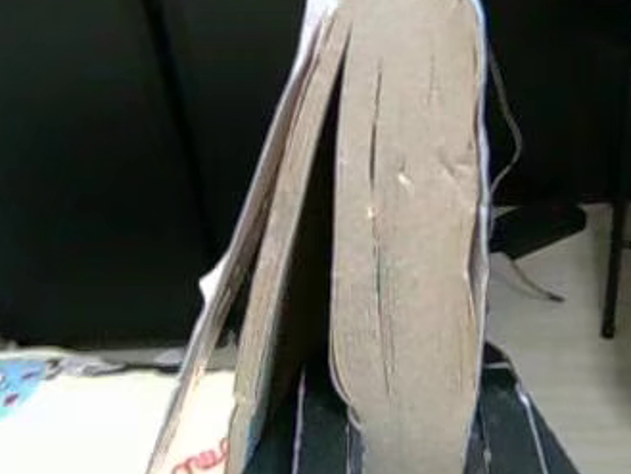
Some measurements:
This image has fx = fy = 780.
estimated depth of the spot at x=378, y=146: 88 millimetres.
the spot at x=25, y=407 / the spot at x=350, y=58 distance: 705 millimetres.
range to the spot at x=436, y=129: 87 millimetres.
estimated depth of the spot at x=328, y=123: 95 millimetres.
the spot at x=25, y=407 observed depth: 719 millimetres.
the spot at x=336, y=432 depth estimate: 78 millimetres.
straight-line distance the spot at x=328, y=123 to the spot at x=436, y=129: 15 millimetres.
